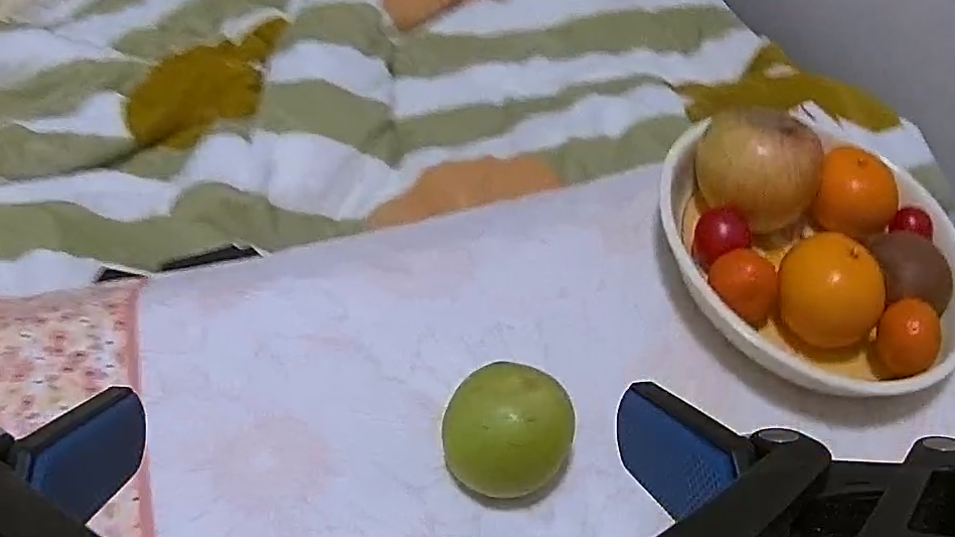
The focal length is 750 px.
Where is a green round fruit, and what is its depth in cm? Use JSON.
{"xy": [507, 418], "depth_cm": 27.0}
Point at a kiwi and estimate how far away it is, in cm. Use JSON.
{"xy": [915, 268], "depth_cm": 32.0}
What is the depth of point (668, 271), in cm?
37.4
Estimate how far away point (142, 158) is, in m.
0.704
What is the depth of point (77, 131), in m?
0.706
